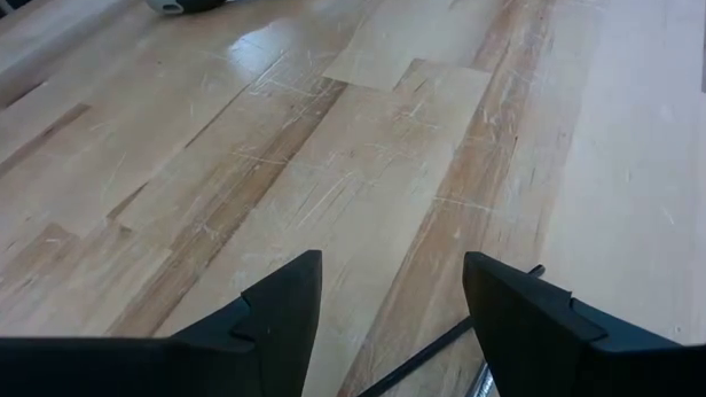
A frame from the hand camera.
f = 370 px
lens-to-pixel (x=398, y=376) distance:
11.7 centimetres
pixel (x=483, y=240) depth from viewpoint:
14.1 centimetres
distance camera to pixel (x=2, y=195):
18.8 centimetres
pixel (x=597, y=137) camera depth:
16.3 centimetres
front-most of pixel (x=601, y=60), pixel (x=546, y=205):
pixel (x=546, y=205)
pixel (x=237, y=16) camera distance:
26.7 centimetres
